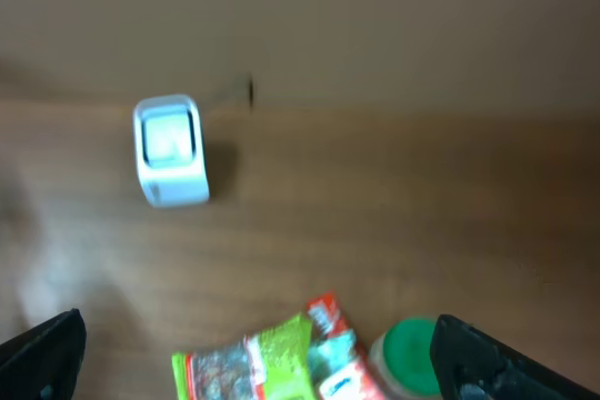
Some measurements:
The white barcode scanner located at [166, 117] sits 43.8 cm from the gripper's fingertips.
